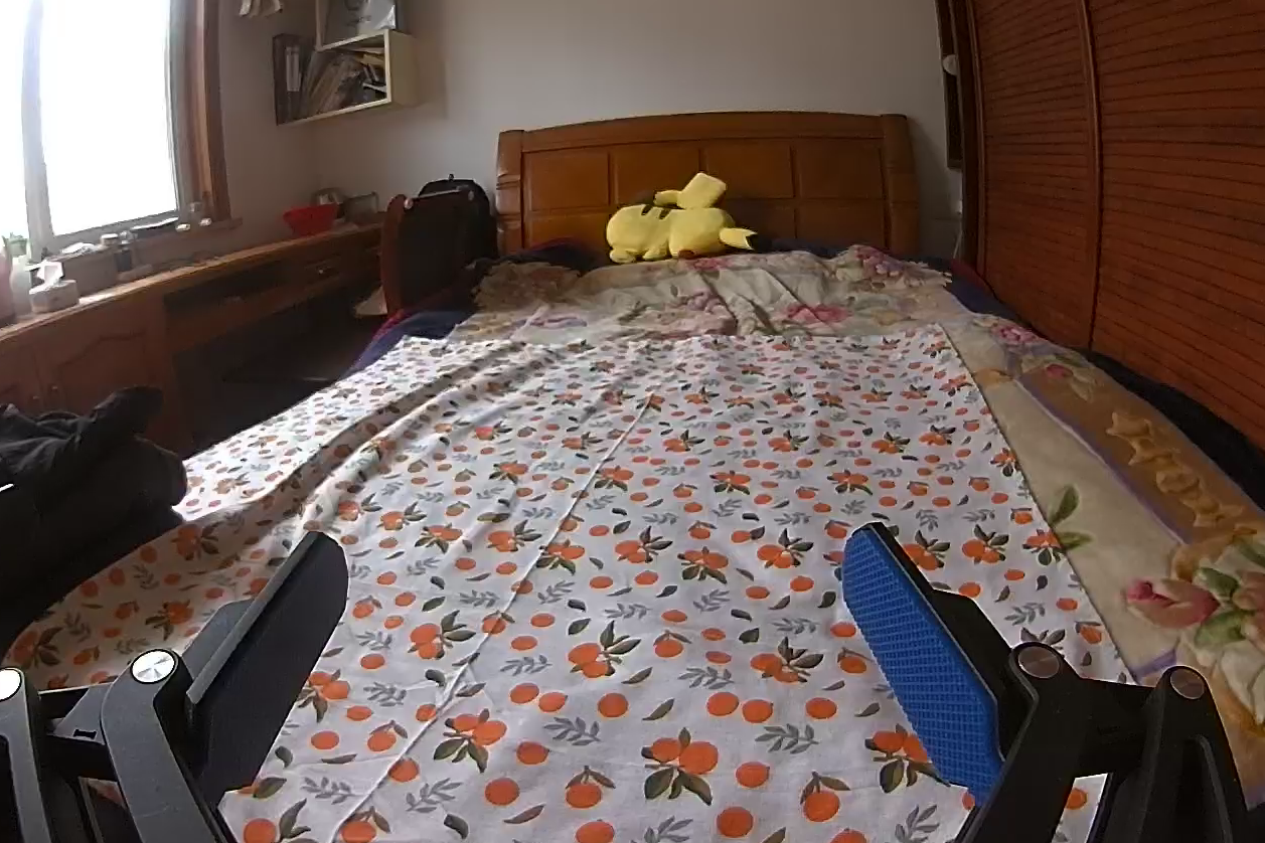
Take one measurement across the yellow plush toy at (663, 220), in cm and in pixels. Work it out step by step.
Physical size ≈ 38.8 cm
Opposite edges: (606, 230), (724, 210)
Apparent size = √((724 − 606)² + (230 − 210)²) = 120 px
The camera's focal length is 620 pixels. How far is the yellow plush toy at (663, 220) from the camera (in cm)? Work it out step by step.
Distance = focal length × physical size / apparent size = 620 × 38.8 / 120 = 200.5 cm
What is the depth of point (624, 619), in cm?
45.5
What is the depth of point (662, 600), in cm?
47.8
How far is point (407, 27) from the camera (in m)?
2.136
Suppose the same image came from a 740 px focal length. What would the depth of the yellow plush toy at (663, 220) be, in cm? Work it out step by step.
Distance = focal length × physical size / apparent size = 740 × 38.8 / 120 = 239.3 cm
